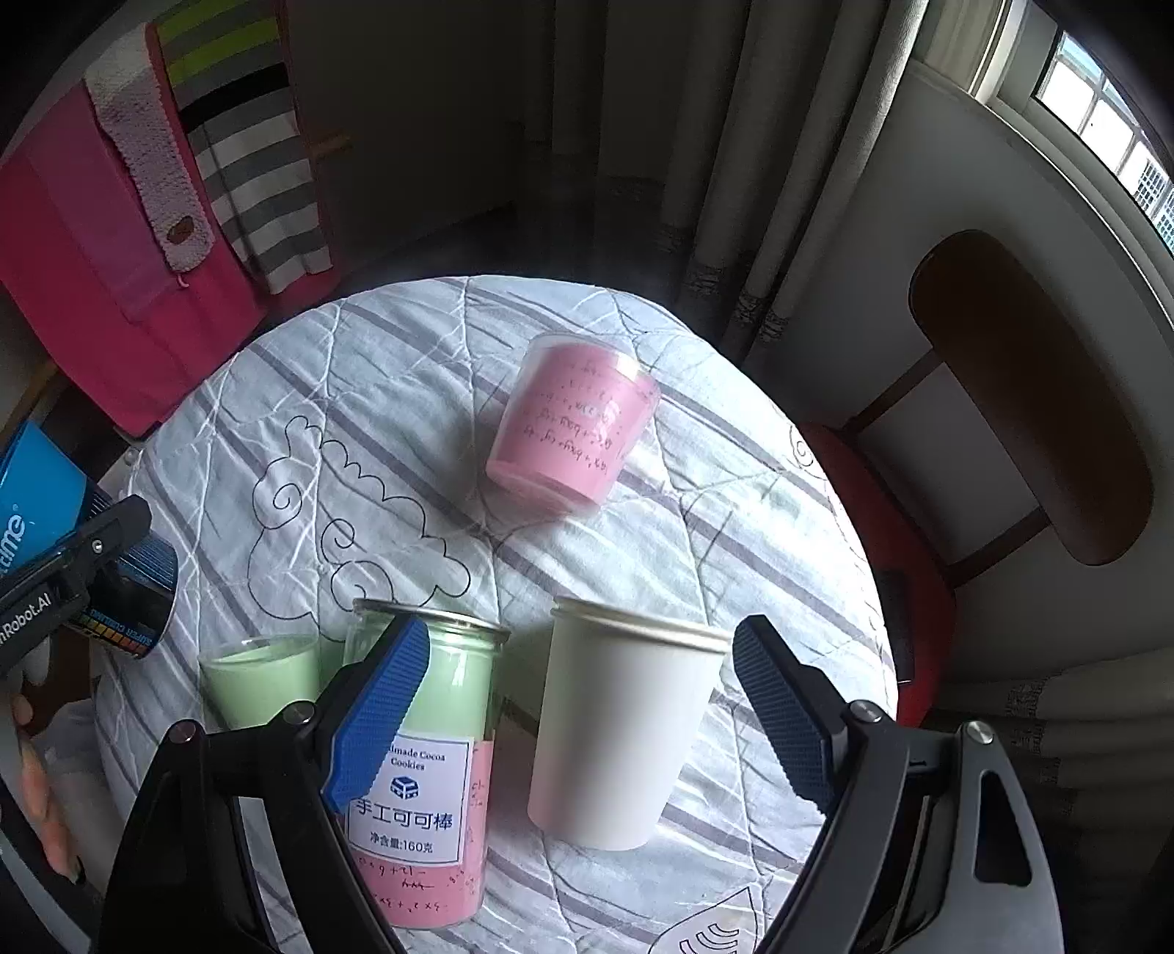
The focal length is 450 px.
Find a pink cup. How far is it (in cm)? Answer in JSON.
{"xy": [580, 405], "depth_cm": 18.6}
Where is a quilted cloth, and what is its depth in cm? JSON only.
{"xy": [320, 475], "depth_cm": 22.9}
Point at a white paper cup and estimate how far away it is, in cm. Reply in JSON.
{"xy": [629, 684], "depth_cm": 13.9}
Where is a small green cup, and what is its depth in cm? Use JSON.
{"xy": [254, 677], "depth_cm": 14.0}
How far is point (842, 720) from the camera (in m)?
0.068
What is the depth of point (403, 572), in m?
0.211
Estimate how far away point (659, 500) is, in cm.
22.9
